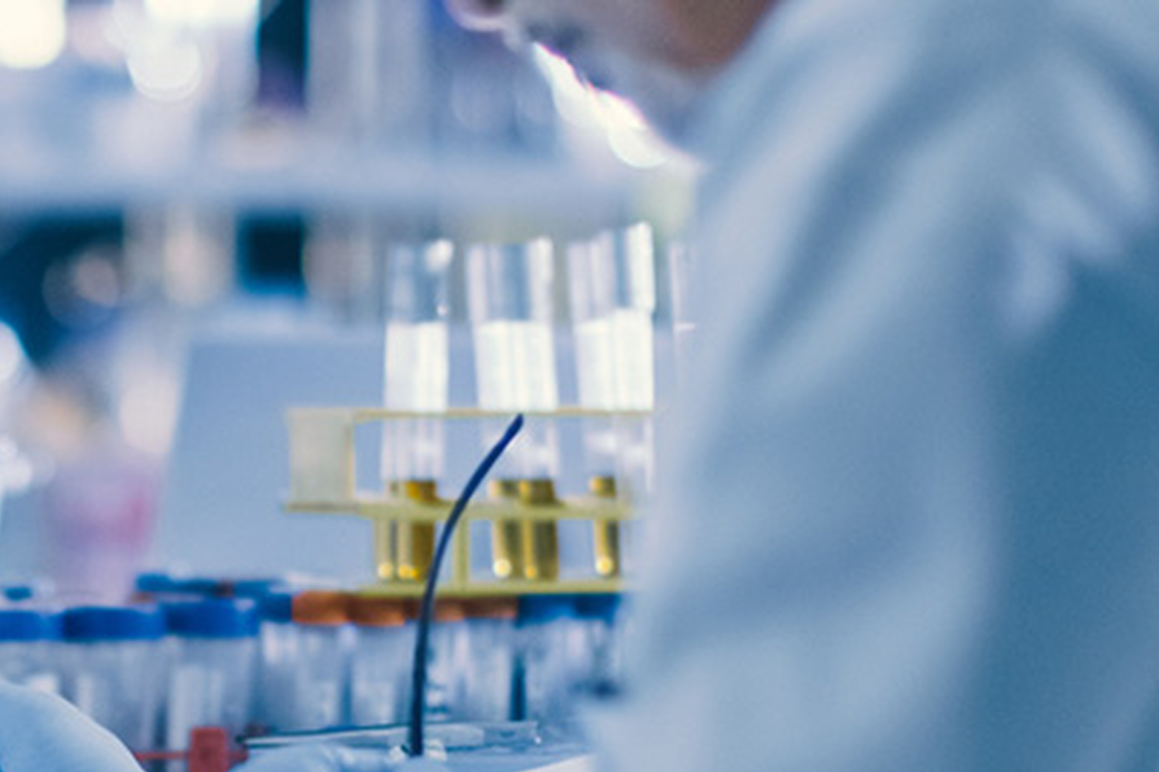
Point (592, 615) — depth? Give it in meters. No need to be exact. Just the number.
1.3

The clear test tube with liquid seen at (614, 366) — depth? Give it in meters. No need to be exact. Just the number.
1.3

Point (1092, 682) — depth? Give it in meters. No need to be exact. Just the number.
0.8

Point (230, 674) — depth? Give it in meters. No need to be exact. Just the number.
1.3

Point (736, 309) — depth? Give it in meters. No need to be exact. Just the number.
0.8

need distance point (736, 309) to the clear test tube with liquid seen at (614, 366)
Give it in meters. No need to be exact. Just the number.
0.5

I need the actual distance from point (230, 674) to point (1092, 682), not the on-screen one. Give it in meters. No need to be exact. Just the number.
0.5

